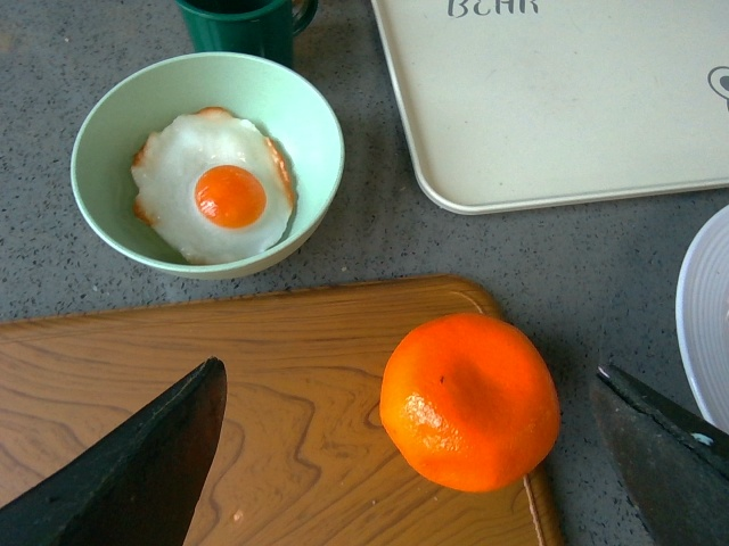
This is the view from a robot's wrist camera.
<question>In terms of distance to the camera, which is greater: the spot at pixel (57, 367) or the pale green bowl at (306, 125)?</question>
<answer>It's the pale green bowl at (306, 125).</answer>
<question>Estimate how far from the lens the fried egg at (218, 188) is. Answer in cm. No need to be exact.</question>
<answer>Estimated at 24 centimeters.</answer>
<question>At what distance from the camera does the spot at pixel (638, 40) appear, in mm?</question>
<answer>Somewhere near 359 millimeters.</answer>
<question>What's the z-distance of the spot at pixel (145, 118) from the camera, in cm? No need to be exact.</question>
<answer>Maybe 25 centimeters.</answer>
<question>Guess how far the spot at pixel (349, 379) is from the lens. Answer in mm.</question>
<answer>230 millimeters.</answer>
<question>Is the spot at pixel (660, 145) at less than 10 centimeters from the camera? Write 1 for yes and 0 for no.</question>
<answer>0</answer>
